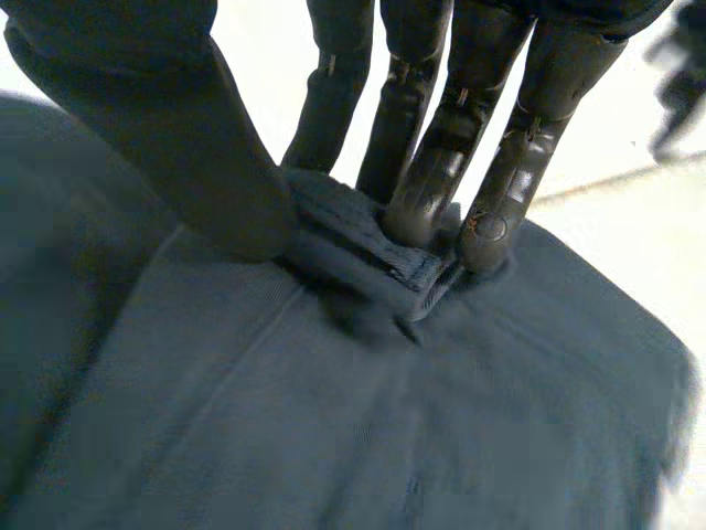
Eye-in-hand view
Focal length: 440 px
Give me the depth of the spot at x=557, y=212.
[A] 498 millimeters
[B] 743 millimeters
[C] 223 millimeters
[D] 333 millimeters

B

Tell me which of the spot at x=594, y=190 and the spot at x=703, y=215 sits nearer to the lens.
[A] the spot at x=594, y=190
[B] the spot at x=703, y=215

B

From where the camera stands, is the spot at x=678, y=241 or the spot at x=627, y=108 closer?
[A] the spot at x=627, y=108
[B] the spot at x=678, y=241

B

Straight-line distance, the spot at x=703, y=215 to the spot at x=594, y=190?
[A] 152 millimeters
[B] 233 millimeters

A

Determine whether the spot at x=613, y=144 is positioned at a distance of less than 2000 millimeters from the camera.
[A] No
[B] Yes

B

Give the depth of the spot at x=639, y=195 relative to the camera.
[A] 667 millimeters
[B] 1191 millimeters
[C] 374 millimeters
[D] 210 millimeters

A

